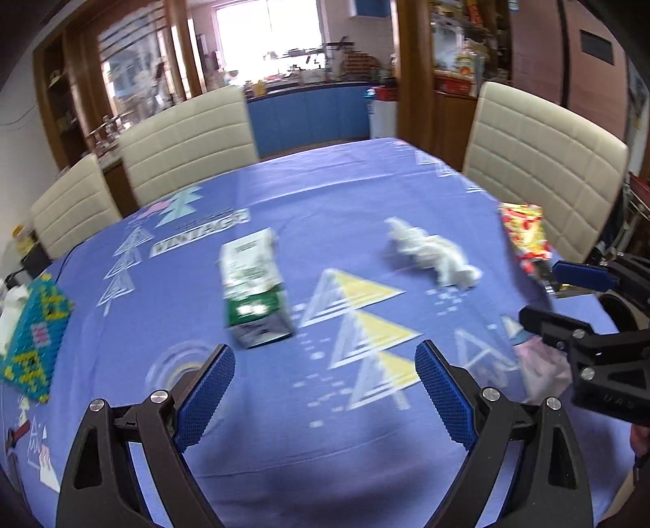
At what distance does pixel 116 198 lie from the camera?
0.575 meters

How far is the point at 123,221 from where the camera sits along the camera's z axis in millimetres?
434

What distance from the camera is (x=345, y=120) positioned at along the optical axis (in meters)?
2.661

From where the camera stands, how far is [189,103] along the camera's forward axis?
19.19 inches

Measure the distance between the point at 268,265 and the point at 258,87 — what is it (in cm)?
326.0

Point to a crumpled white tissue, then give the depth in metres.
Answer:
(431,252), 0.214 metres

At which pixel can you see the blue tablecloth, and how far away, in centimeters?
(333,191), 36.6 centimeters

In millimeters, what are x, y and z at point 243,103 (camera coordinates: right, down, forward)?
(-221, -466, 529)

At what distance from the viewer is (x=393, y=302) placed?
0.220 metres

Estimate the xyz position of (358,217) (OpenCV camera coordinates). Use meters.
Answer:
(0.043, -0.075, 0.313)

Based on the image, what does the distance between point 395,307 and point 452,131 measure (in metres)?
1.793

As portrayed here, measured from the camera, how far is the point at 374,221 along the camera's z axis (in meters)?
0.305

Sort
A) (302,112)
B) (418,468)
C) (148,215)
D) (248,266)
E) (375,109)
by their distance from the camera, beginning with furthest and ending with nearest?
(302,112) > (375,109) > (148,215) > (248,266) > (418,468)

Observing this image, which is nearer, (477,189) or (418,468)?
(418,468)

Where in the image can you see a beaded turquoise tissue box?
(35, 329)

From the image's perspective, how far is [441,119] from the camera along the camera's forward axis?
134.7 cm

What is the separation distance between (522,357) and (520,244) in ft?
0.472

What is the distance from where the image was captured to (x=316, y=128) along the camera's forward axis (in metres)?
2.662

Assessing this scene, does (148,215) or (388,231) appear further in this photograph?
(148,215)

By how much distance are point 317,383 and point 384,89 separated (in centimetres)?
207.0
